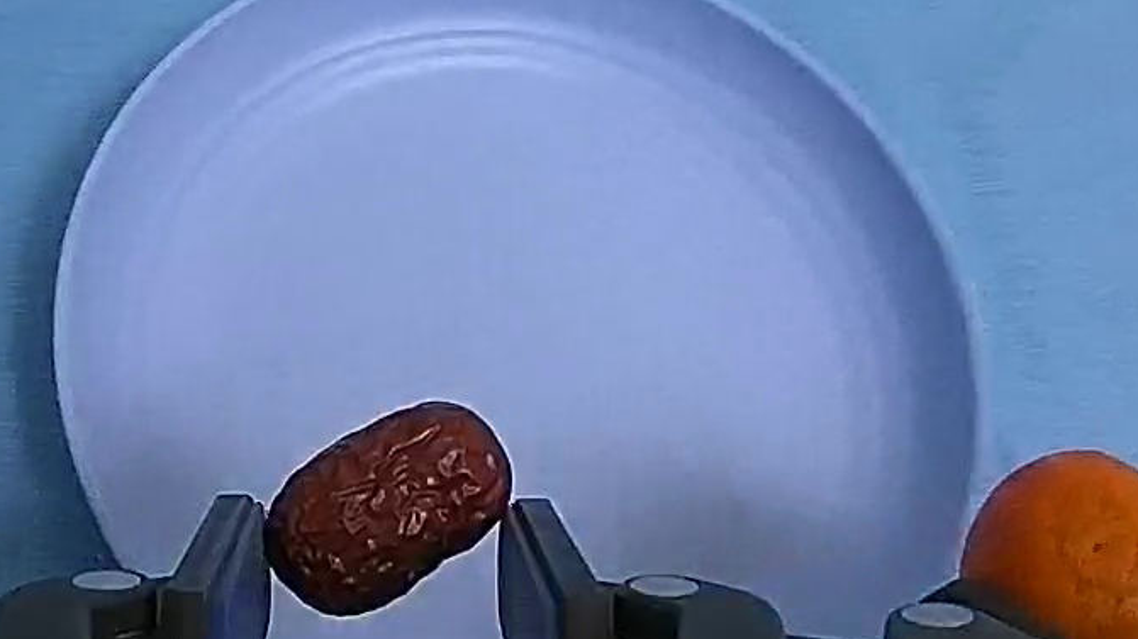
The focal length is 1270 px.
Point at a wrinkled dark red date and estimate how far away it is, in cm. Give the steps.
Pixel: (412, 485)
Opposite edges: (340, 441), (432, 570)
Apparent size = √((432 - 340)² + (570 - 441)²) = 158 px
Physical size ≈ 2.0 cm
Distance = focal length × physical size / apparent size = 1270 × 2.0 / 158 = 16.1 cm
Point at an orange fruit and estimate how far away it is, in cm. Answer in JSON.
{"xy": [1072, 539], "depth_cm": 16.6}
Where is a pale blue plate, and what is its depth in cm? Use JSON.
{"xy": [545, 187], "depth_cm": 28.9}
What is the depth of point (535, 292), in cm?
27.6
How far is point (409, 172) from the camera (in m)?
0.286
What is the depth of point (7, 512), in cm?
23.7
